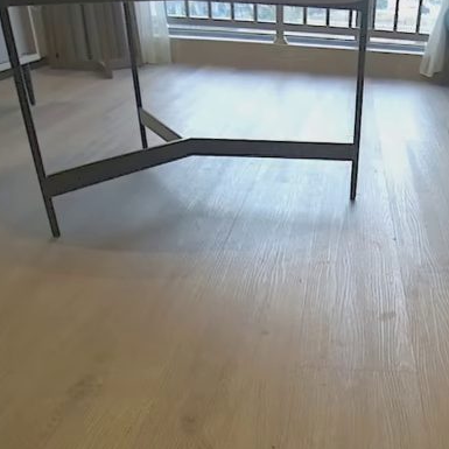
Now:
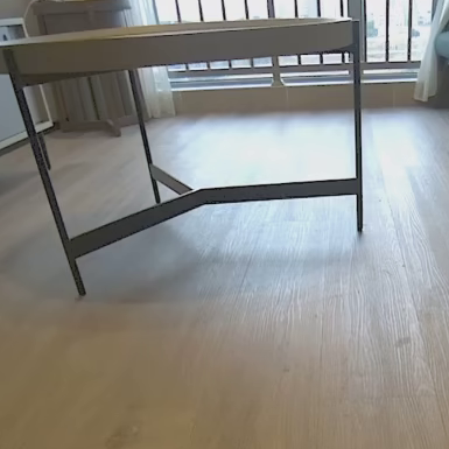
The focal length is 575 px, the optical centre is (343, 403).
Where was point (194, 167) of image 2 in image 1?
[186, 117]
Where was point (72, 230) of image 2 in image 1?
[50, 167]
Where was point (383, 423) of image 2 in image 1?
[359, 396]
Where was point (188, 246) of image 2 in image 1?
[172, 197]
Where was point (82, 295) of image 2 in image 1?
[56, 237]
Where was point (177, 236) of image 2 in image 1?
[162, 185]
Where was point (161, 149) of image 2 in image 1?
[153, 96]
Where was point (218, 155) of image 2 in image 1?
[212, 108]
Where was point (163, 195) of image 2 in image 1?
[151, 141]
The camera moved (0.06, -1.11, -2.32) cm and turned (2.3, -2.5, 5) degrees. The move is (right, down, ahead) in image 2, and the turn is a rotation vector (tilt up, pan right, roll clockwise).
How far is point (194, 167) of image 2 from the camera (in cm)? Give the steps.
Match in image 1: (186, 117)
Lens distortion: small
With the camera's turn undone = (186, 117) rotated by (-2.3, 2.5, -5) degrees = (193, 161)
Disparity in y = 161 - 167 = -6 px, too small to triangulate
Estimated depth ≈ 202.9 cm
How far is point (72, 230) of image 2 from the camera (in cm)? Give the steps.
Match in image 1: (50, 167)
Lens distortion: small
With the camera's turn undone = (50, 167) rotated by (-2.3, 2.5, -5) degrees = (67, 222)
Disparity in y = 222 - 230 = -8 px, too small to triangulate
Estimated depth ≈ 155.6 cm
